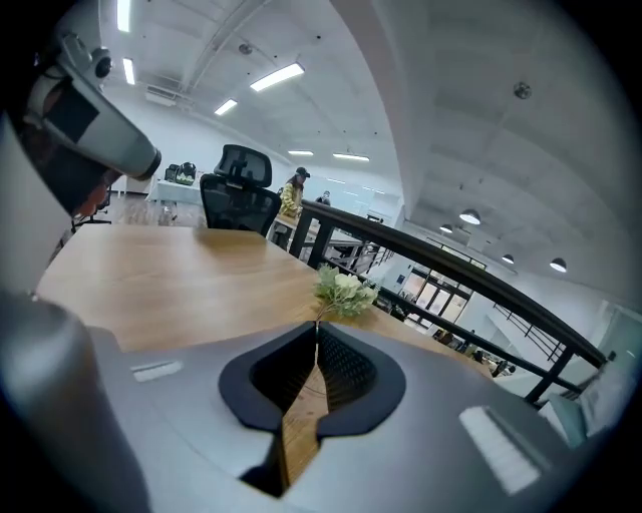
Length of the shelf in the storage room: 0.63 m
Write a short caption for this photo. A robot gripper holds a sprig of pale flowers near a wooden table in a bright indoor space.
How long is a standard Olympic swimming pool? A standard Olympic swimming pool is 50 metres long.
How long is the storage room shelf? 0.63 m
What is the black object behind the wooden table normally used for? Sitting on
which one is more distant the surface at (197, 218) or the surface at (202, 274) the surface at (197, 218)
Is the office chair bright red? No, it's black.
